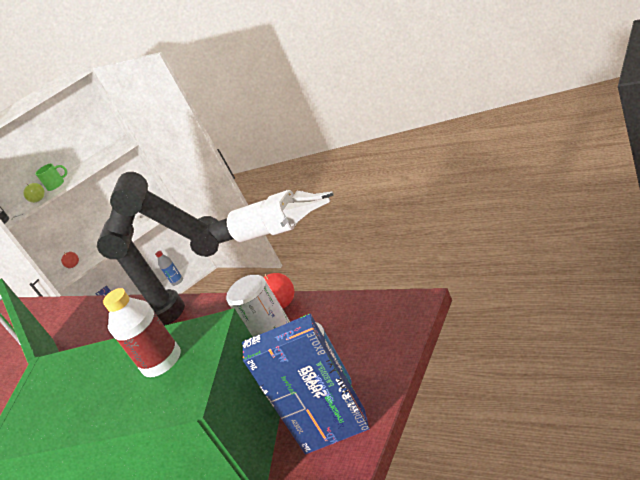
Tell me the distance between the camera and the can seen at column 256, row 304. [millimetres] Number only.
Answer:
1159
What's the camera depth reading for the box seen at column 305, row 384? [millimetres] Number only.
Answer:
967
How far do you reckon the bottle seen at column 141, row 333 is from the can seen at column 256, row 304? [millimetres] Number only.
Answer:
225
What is the Euclidean distance between the spot at column 409, row 429 and the box seen at column 305, row 384? [millimetres] Number only.
Answer:
1274
Find the distance between the spot at column 60, row 459 and the camera. [millimetres] Number only.
Answer:
991
What distance separates the bottle seen at column 141, row 333 from the camera? [millimetres] Number only.
Answer:
977
Work out how far the spot at column 236, row 379 is from the camera's viewpoint. [millimetres] Number only.
Answer:
1015
